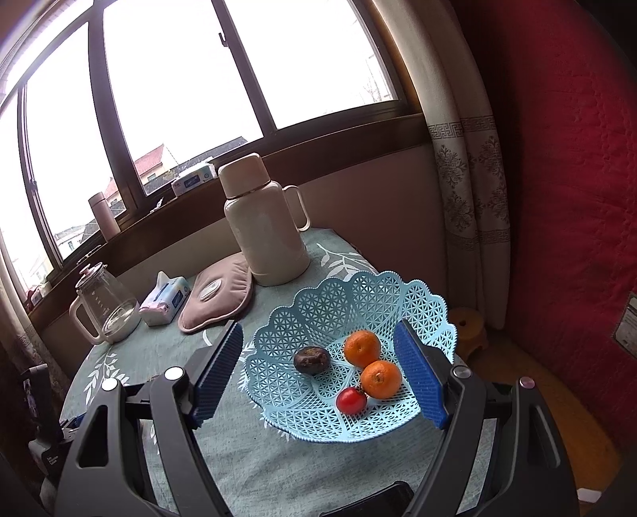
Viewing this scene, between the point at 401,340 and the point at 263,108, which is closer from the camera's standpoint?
the point at 401,340

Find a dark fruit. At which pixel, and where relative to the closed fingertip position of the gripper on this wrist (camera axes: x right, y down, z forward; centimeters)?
[311,360], offset (-0.5, 6.9, 11.8)

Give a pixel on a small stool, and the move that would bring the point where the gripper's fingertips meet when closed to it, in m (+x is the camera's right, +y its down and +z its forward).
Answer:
[470, 325], offset (0.631, 0.227, 0.702)

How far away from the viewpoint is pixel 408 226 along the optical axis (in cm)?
82.3

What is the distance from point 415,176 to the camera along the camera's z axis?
30.00 inches

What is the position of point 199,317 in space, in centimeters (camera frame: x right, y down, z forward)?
(-21.4, 10.3, 40.8)

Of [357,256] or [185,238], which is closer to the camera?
[357,256]

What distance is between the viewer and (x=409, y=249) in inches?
33.81

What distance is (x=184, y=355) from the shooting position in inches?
13.95

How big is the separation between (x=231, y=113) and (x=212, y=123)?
2.79 inches

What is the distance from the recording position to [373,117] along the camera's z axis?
0.750 m

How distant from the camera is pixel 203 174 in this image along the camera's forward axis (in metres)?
0.598

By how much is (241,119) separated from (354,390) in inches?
32.21

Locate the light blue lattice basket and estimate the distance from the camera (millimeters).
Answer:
[318,310], 317 millimeters

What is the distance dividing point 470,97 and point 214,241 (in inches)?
35.94

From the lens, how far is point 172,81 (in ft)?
1.854

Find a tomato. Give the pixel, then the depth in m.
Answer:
[350, 401], 0.195 m

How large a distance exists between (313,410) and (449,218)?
0.816 metres

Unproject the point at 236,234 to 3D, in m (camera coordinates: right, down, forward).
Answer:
(-0.150, -0.052, 0.445)

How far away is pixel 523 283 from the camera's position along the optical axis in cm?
67.6

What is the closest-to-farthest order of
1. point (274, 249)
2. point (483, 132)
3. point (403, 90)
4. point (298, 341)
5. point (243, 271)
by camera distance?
point (298, 341), point (274, 249), point (243, 271), point (483, 132), point (403, 90)
